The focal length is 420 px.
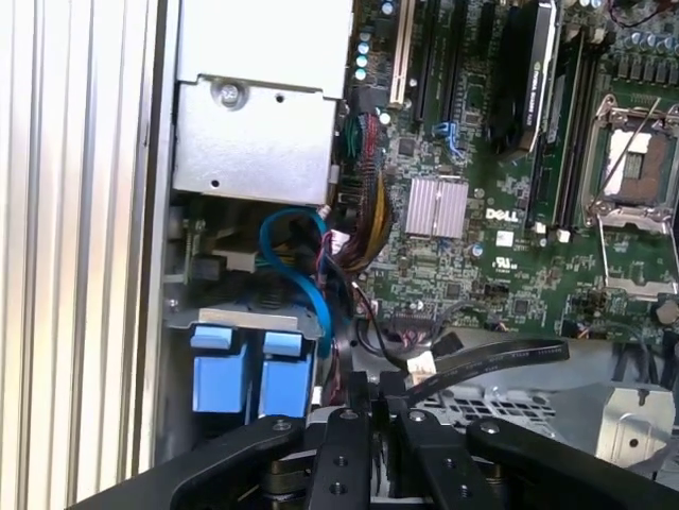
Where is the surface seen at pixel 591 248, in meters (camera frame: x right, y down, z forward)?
(0.202, -0.009, 0.334)

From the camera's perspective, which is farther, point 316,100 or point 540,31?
point 540,31

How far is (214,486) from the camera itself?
9.2 cm

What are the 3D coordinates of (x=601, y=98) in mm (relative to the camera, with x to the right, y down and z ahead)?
(199, -123, 317)

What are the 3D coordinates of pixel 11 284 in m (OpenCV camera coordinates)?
(-0.258, 0.019, 0.325)

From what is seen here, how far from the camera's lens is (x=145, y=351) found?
0.568 feet

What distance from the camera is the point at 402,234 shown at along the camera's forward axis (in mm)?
323

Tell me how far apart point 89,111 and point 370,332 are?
0.901 ft

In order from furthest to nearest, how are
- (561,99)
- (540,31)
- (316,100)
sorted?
(561,99), (540,31), (316,100)

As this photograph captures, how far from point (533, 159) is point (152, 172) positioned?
10.79 inches

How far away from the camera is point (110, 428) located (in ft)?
1.130

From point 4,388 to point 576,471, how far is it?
40.8cm

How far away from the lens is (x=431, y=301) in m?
0.330

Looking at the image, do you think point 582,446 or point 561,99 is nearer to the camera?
point 582,446

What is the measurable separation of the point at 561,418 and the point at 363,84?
0.282m

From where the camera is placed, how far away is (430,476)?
85mm

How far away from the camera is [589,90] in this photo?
0.309 meters

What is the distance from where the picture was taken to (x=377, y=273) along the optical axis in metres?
0.325

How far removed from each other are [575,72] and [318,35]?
0.721 ft

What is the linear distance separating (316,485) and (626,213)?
0.342 meters

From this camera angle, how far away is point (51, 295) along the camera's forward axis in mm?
328

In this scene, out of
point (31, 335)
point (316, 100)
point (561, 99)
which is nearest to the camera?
point (316, 100)

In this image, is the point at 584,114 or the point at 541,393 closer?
the point at 584,114
